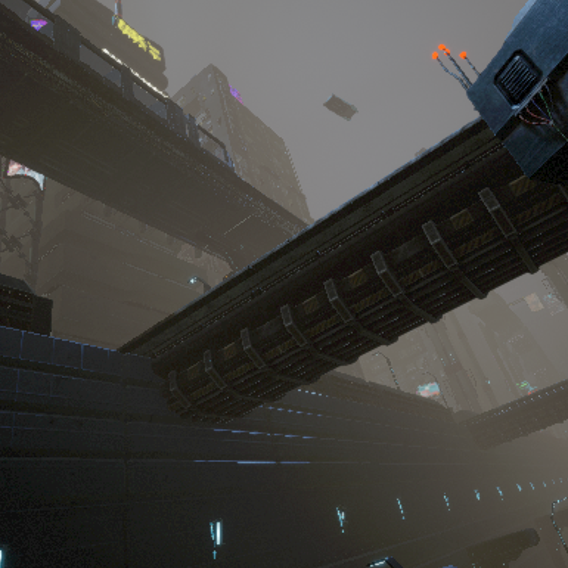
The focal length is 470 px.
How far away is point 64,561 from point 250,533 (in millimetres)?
5687

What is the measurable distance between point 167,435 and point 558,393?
30.4m

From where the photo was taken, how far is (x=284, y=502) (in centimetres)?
1621

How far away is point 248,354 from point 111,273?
20273mm

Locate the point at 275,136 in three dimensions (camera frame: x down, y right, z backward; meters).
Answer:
(-23.12, -1.29, -71.53)

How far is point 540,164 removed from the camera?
3929mm

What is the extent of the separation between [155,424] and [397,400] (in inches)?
765

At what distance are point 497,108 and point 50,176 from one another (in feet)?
71.9

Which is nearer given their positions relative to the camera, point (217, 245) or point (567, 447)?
point (217, 245)

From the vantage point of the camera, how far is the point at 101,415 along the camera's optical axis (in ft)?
39.9

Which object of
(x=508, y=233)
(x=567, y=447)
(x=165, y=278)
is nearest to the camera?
(x=508, y=233)

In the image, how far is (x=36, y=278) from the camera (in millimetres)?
25993

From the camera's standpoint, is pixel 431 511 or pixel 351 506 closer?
pixel 351 506

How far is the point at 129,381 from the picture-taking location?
13235 mm

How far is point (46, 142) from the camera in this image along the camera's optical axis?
20210 millimetres

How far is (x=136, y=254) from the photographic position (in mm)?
32643

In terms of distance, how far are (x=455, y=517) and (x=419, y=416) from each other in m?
5.45

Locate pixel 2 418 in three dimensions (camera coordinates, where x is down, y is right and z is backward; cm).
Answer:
(265, -568, -1019)

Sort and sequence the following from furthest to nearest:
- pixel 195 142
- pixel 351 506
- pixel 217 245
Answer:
pixel 217 245 → pixel 195 142 → pixel 351 506

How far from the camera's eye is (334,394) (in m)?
23.0

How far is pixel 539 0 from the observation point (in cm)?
386

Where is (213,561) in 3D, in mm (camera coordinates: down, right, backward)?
(7022, -1774, -12974)

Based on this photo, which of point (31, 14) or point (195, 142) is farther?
point (31, 14)
